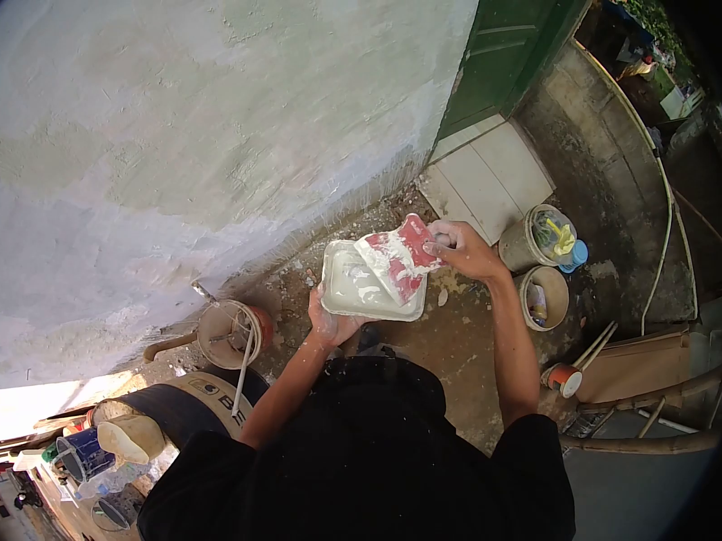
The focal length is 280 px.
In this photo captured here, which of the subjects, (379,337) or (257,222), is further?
(379,337)

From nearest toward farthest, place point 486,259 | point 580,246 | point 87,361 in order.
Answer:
1. point 486,259
2. point 87,361
3. point 580,246

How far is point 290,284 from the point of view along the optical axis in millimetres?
1520

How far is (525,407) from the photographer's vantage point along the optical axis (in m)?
0.331

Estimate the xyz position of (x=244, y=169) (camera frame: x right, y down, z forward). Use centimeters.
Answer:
(-28.7, -25.5, 61.4)

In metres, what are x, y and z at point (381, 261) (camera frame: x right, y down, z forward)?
(0.032, -0.014, 0.421)

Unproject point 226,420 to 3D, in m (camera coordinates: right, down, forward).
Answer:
(-0.496, 0.577, 0.849)

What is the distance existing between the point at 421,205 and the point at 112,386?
2.437m

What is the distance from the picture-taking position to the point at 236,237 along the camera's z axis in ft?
2.923

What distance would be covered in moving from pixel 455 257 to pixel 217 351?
1.236m

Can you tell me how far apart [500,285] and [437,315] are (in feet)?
3.869

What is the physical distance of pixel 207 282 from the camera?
1044 mm

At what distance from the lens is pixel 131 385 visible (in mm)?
1378

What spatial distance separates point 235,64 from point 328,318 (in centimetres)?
47.0

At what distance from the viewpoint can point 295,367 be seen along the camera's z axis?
1.452ft

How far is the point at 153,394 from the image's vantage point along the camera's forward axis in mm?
651

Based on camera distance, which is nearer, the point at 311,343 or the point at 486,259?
the point at 486,259

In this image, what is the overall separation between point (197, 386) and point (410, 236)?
3.483ft

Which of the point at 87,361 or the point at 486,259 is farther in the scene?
the point at 87,361

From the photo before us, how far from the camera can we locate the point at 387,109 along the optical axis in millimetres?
746

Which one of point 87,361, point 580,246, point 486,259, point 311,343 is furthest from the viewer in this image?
point 580,246

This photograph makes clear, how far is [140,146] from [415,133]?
970 mm

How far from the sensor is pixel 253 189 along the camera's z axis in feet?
2.343
